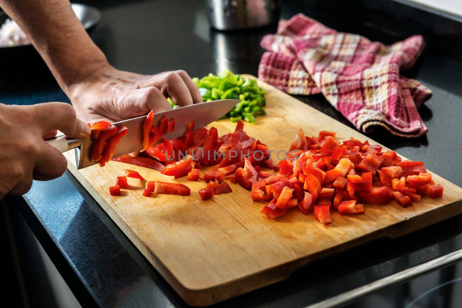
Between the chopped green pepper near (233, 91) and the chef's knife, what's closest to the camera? The chef's knife, it seems.
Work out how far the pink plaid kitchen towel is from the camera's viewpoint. 85.1 cm, roughly.
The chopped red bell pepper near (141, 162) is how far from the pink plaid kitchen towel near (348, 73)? Roughly 29.0 cm in a straight line.
